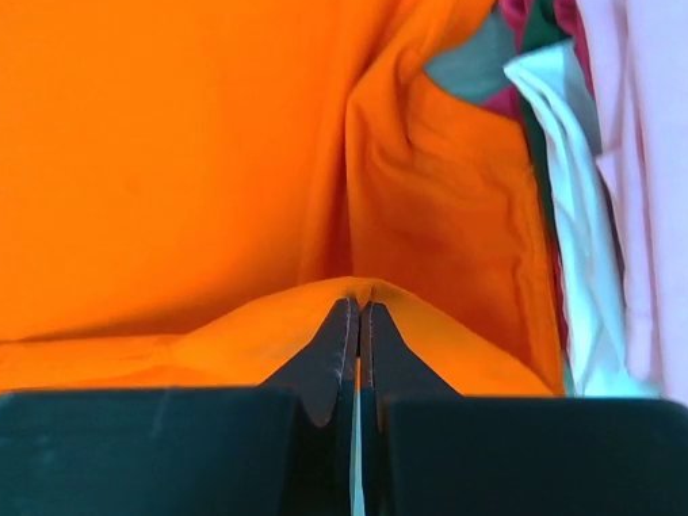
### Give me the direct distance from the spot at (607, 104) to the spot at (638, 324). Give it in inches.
3.1 inches.

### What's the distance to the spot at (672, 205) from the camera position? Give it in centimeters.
16.9 centimeters.

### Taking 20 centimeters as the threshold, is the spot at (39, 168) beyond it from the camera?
Yes.

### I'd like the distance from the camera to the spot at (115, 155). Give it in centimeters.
35.3 centimeters.

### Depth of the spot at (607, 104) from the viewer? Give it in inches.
7.4 inches.

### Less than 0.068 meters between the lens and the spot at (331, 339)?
No.

